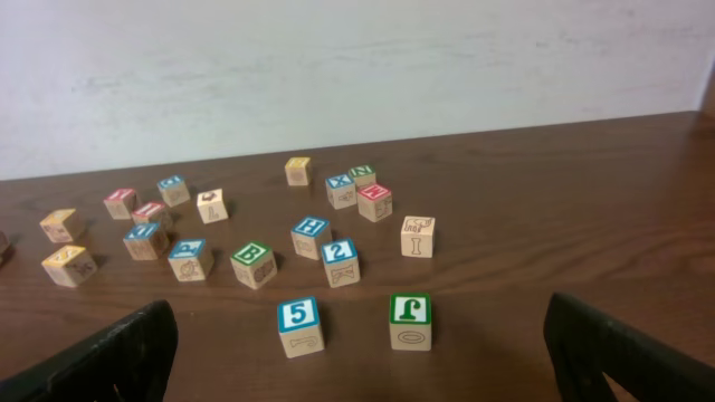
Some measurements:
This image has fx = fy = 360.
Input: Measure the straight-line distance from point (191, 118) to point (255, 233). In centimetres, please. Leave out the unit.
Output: 29
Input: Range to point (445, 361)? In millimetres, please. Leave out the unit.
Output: 263
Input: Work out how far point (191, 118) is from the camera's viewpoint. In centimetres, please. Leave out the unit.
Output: 60
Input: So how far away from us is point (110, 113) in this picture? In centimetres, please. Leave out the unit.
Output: 59
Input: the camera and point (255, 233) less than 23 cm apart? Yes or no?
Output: no
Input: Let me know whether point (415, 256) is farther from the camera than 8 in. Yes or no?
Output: yes
